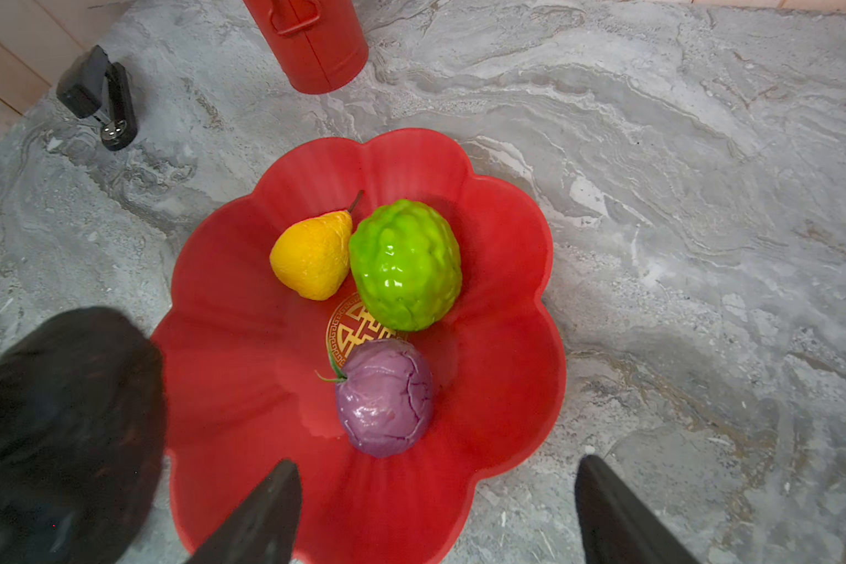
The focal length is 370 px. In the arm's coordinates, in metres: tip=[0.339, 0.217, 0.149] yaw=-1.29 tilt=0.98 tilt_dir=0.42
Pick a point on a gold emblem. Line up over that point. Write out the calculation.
Gold emblem: pixel (354, 327)
Going straight down, the gripper lands at: (468, 479)
Error right in the picture ≈ -0.081 m
Error up in the picture ≈ 0.090 m
Picture right, in the arm's axes = (cos(yaw), sin(yaw)) = (cos(-1.29), sin(-1.29)) = (0.277, -0.961)
Picture up, in the arm's axes = (-sin(yaw), cos(yaw)) = (0.961, 0.277)
Move = error right × picture right + error up × picture up = -0.081 × (0.277, -0.961) + 0.090 × (0.961, 0.277) = (0.064, 0.103) m
New position = tip + move = (0.339, 0.217) + (0.064, 0.103) = (0.403, 0.320) m
Length of the move = √(0.064² + 0.103²) = 0.121 m
Already lined up (within 0.02 m)? 0.121 ≥ 0.02, so no
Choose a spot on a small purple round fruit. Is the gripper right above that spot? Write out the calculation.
Small purple round fruit: pixel (383, 378)
Going straight down, the gripper lands at: (468, 479)
Error right in the picture ≈ -0.040 m
Error up in the picture ≈ 0.044 m
Picture right, in the arm's axes = (cos(yaw), sin(yaw)) = (cos(-1.29), sin(-1.29)) = (0.277, -0.961)
Picture up, in the arm's axes = (-sin(yaw), cos(yaw)) = (0.961, 0.277)
Move = error right × picture right + error up × picture up = -0.040 × (0.277, -0.961) + 0.044 × (0.961, 0.277) = (0.031, 0.051) m
New position = tip + move = (0.339, 0.217) + (0.031, 0.051) = (0.370, 0.268) m
Length of the move = √(0.031² + 0.051²) = 0.060 m
Lined up (within 0.02 m)? 0.060 ≥ 0.02, so no
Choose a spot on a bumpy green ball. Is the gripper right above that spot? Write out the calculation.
Bumpy green ball: pixel (401, 244)
Going straight down, the gripper lands at: (468, 479)
Error right in the picture ≈ -0.027 m
Error up in the picture ≈ 0.105 m
Picture right, in the arm's axes = (cos(yaw), sin(yaw)) = (cos(-1.29), sin(-1.29)) = (0.277, -0.961)
Picture up, in the arm's axes = (-sin(yaw), cos(yaw)) = (0.961, 0.277)
Move = error right × picture right + error up × picture up = -0.027 × (0.277, -0.961) + 0.105 × (0.961, 0.277) = (0.093, 0.055) m
New position = tip + move = (0.339, 0.217) + (0.093, 0.055) = (0.432, 0.272) m
Length of the move = √(0.093² + 0.055²) = 0.108 m
Lined up (within 0.02 m)? 0.108 ≥ 0.02, so no
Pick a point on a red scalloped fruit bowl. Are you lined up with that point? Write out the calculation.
Red scalloped fruit bowl: pixel (240, 336)
Going straight down, the gripper lands at: (468, 479)
Error right in the picture ≈ -0.158 m
Error up in the picture ≈ 0.084 m
Picture right, in the arm's axes = (cos(yaw), sin(yaw)) = (cos(-1.29), sin(-1.29)) = (0.277, -0.961)
Picture up, in the arm's axes = (-sin(yaw), cos(yaw)) = (0.961, 0.277)
Move = error right × picture right + error up × picture up = -0.158 × (0.277, -0.961) + 0.084 × (0.961, 0.277) = (0.037, 0.175) m
New position = tip + move = (0.339, 0.217) + (0.037, 0.175) = (0.376, 0.392) m
Length of the move = √(0.037² + 0.175²) = 0.179 m
Lined up (within 0.02 m)? 0.179 ≥ 0.02, so no
